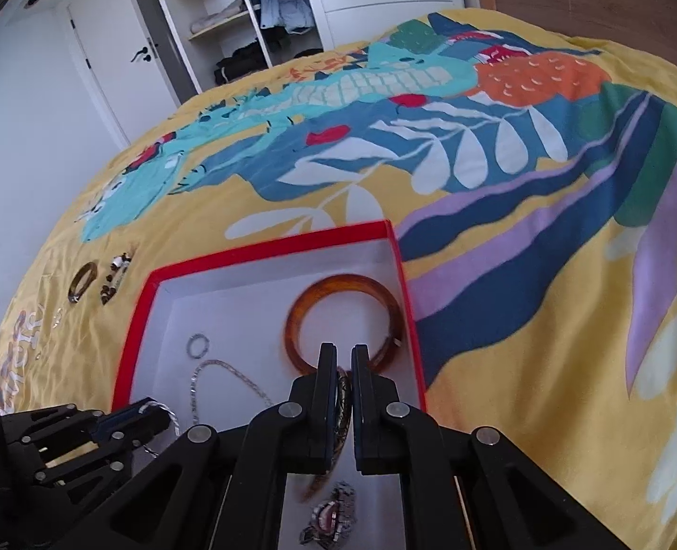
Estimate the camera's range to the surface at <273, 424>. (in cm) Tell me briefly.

The surface at <273, 424> appears at a camera distance of 7.1 centimeters.

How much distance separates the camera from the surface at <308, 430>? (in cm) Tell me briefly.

Looking through the camera, the surface at <308, 430> is about 7.2 centimeters away.

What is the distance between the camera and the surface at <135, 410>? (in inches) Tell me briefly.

The surface at <135, 410> sits 5.3 inches from the camera.

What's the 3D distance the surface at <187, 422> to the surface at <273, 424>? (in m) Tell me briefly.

Between the surface at <187, 422> and the surface at <273, 424>, the distance is 0.145 meters.

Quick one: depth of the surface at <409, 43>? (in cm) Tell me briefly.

The surface at <409, 43> appears at a camera distance of 63.1 centimeters.

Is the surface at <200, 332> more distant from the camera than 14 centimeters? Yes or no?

yes

